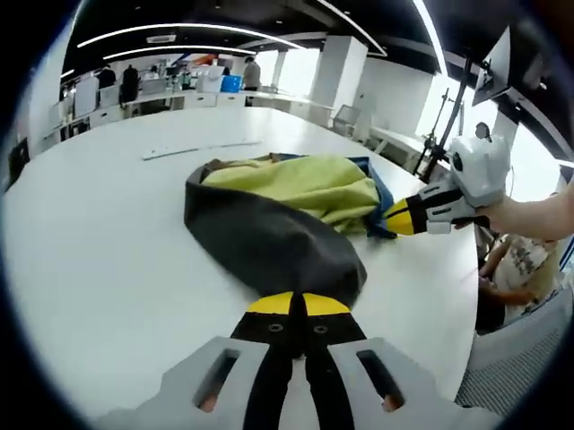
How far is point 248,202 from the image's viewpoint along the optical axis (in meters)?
0.168

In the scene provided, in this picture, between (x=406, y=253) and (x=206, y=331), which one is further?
(x=406, y=253)

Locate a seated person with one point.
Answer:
(511, 269)

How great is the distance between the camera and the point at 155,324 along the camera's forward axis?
3.85 inches

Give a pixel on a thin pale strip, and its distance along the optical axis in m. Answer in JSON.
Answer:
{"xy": [170, 153], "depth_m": 0.314}

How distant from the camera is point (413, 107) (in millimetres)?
3204

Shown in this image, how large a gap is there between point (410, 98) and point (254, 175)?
475.0 cm

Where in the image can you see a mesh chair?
(511, 376)

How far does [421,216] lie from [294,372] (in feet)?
0.708

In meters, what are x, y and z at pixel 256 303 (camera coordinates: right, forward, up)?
(-0.022, 0.097, -0.051)

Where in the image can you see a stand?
[451,118]

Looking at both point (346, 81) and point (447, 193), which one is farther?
point (346, 81)

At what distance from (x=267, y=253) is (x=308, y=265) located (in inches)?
1.21

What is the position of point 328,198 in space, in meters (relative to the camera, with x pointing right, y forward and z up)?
(0.040, 0.221, 0.017)

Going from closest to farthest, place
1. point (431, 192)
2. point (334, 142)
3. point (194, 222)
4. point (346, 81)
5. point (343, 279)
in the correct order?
1. point (343, 279)
2. point (194, 222)
3. point (431, 192)
4. point (334, 142)
5. point (346, 81)

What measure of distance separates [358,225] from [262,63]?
6.785 m

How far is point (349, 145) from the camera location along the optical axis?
2.110 ft

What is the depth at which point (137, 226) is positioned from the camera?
164 millimetres

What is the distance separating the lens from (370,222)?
238 millimetres

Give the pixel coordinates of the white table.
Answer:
[108, 260]

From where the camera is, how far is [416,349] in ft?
0.387

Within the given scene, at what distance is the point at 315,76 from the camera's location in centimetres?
367.5
